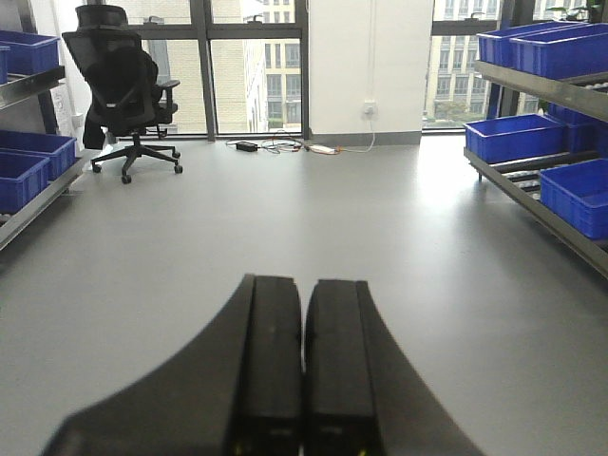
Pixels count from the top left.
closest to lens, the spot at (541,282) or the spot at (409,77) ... spot at (541,282)
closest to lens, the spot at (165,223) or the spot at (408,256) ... spot at (408,256)
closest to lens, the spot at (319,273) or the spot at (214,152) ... spot at (319,273)
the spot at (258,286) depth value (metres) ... 0.11
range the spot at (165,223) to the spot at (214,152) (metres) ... 1.29
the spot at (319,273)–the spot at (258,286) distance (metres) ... 1.92
